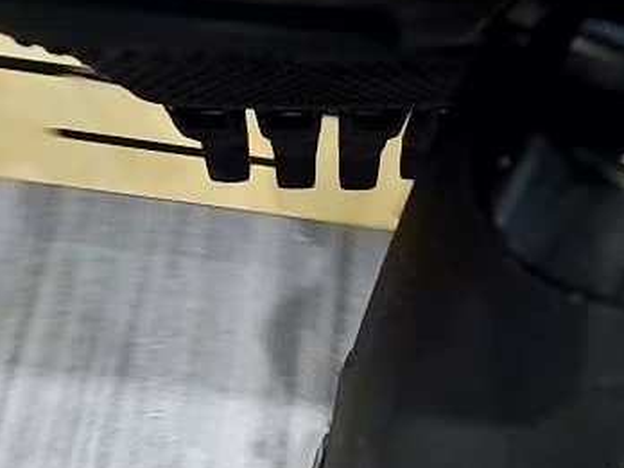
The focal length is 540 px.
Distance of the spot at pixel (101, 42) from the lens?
roughly 6.3 cm
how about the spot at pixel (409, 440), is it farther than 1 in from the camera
yes
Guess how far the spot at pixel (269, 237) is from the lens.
roughly 63.2 cm
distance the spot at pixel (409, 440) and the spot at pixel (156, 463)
roughly 55.4 cm
